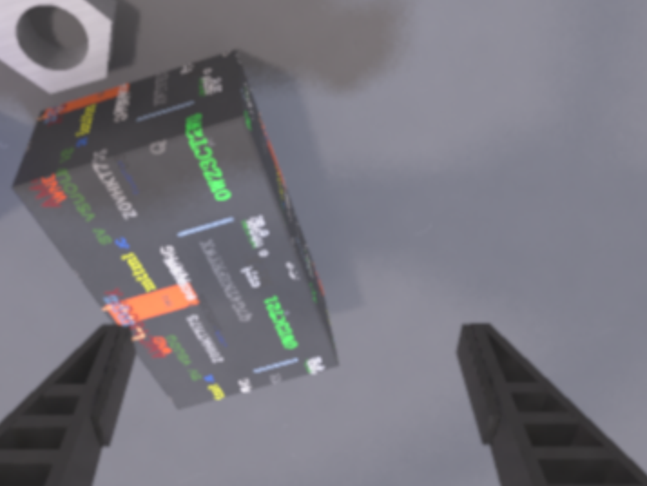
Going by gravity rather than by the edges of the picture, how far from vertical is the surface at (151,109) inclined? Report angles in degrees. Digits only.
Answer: 0
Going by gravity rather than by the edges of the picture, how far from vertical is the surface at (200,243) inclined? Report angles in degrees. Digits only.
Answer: 90
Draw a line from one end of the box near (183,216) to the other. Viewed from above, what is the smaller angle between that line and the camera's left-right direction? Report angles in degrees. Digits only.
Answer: 76
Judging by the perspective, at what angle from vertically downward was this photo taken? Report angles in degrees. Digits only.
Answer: 43
